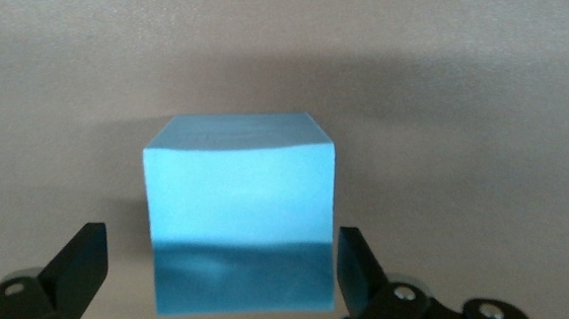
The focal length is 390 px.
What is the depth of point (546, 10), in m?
0.17
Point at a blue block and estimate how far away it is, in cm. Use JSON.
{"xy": [240, 183], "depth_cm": 11.9}
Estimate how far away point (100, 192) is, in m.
0.18
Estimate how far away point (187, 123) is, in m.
0.16
